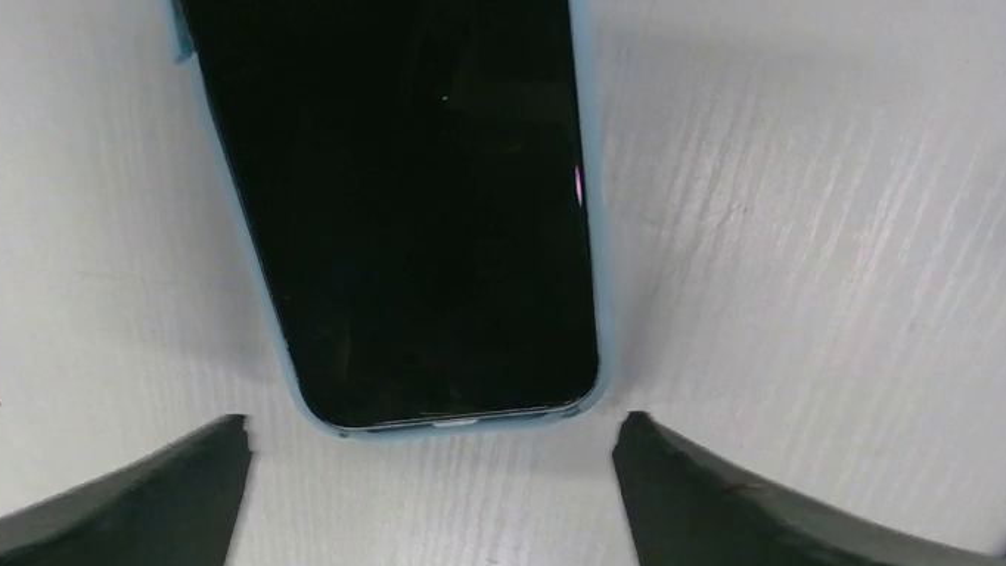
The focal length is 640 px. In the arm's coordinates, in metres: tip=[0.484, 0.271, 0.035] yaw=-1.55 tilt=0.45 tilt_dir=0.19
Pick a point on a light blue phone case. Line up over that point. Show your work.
Light blue phone case: at (522, 419)
Spot straight below the gripper: (434, 418)
Error right in the picture ~ 0.021 m
Error up in the picture ~ 0.000 m
Picture right, in the arm's axes = (cos(yaw), sin(yaw)) = (cos(-1.55), sin(-1.55)) = (0.021, -1.000)
Picture up, in the arm's axes = (-sin(yaw), cos(yaw)) = (1.000, 0.021)
Move = error right * picture right + error up * picture up = 0.021 * (0.021, -1.000) + 0.000 * (1.000, 0.021) = (0.000, -0.021) m
New position = tip + move = (0.484, 0.271) + (0.000, -0.021) = (0.484, 0.250) m
Length of the move = sqrt(0.000**2 + (-0.021)**2) = 0.021 m
Already lined up (within 0.02 m)? 0.021 >= 0.02, so no
